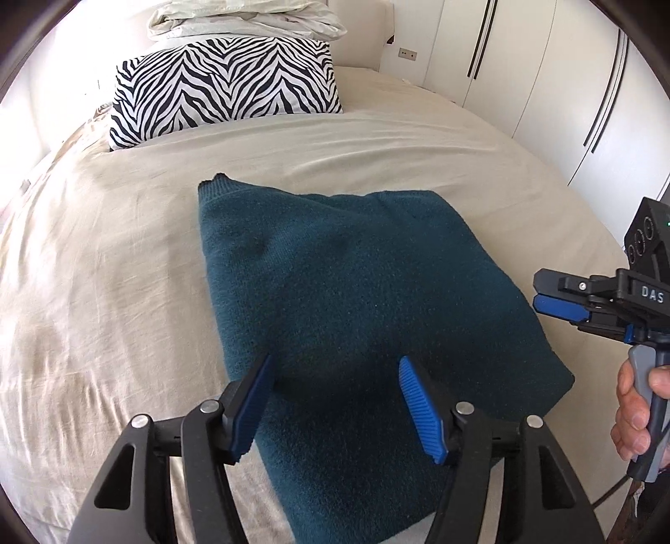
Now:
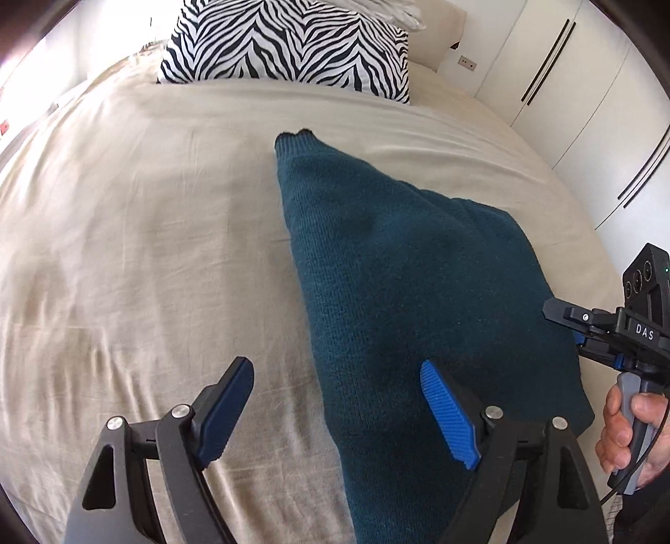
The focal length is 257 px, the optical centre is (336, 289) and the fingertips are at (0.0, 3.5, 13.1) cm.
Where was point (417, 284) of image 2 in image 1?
[301, 287]
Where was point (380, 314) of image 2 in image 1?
[263, 320]
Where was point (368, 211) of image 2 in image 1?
[264, 234]
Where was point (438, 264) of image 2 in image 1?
[327, 264]
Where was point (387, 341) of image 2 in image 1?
[270, 341]
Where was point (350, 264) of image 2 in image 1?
[239, 284]
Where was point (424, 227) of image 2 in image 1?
[316, 233]
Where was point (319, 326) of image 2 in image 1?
[221, 338]
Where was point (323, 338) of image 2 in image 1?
[224, 347]
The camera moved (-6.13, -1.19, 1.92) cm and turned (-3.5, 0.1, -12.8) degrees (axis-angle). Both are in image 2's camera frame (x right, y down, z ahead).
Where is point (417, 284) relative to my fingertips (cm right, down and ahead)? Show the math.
Match in image 1: (301, 287)
Lens distortion: small
Without the rotation = (301, 287) rotated by (3.5, -0.1, 12.8) degrees = (304, 264)
Parallax in x = 304 - 417 = -113 px
Pixels from centre = 304 - 336 = -32 px
Depth = (focal length * move right - pixels from centre * move ahead) / parallax = (257 * (-6.13) - (-32) * 1.92) / (-113) = (-1575.41 - (-61.44)) / (-113) = -1513.97 / (-113) = 13.4 cm
Right of the camera = (x - centre x) * depth / focal length = (417 - 336) * 13.4 / 257 = 4.2 cm
Down from the camera = (y - centre y) * depth / focal length = (284 - 289) * 13.4 / 257 = -0.3 cm
From the fingertips = (right, down, depth) - fingertips = (4.2, -0.3, 13.4) - (0.0, 3.5, 13.1) = (4.2, -3.8, 0.3) cm
Would closing now pinch that exact spot? no
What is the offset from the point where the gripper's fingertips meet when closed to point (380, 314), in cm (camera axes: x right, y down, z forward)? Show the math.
Match in image 1: (263, 320)
Lens distortion: small
Without the rotation = (263, 320) rotated by (3.5, -0.1, 12.8) degrees = (259, 287)
Parallax in x = 259 - 380 = -121 px
Pixels from centre = 259 - 336 = -77 px
Depth = (focal length * move right - pixels from centre * move ahead) / parallax = (257 * (-6.13) - (-77) * 1.92) / (-121) = (-1575.41 - (-147.84)) / (-121) = -1427.57 / (-121) = 11.8 cm
Right of the camera = (x - centre x) * depth / focal length = (380 - 336) * 11.8 / 257 = 2.0 cm
Down from the camera = (y - centre y) * depth / focal length = (314 - 289) * 11.8 / 257 = 1.1 cm
From the fingertips = (right, down, depth) - fingertips = (2.0, 1.1, 11.8) - (0.0, 3.5, 13.1) = (2.0, -2.4, -1.3) cm
Would closing now pinch that exact spot? no
